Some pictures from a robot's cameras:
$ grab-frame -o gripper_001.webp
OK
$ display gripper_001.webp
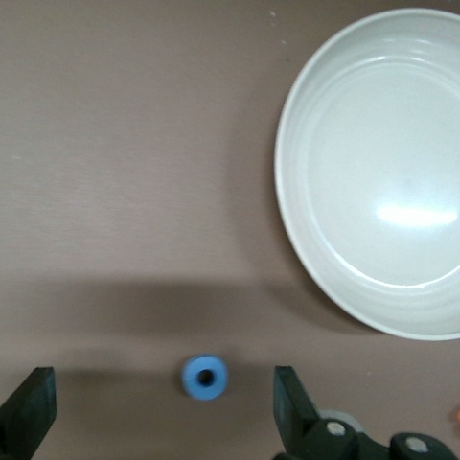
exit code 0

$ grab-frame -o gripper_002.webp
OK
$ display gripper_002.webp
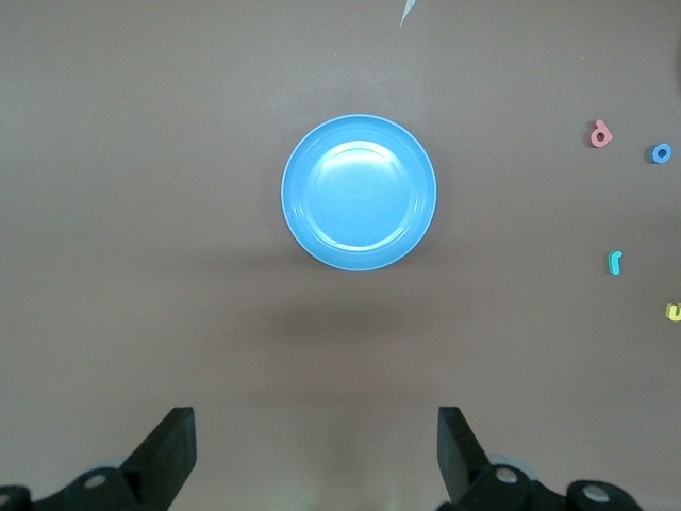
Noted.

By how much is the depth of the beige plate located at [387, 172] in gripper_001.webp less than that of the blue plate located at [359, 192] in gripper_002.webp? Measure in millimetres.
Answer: 299 millimeters
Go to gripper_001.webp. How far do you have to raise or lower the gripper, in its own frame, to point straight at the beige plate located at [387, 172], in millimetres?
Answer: 95 millimeters up
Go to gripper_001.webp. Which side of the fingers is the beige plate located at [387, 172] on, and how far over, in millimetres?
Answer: 139 millimeters right
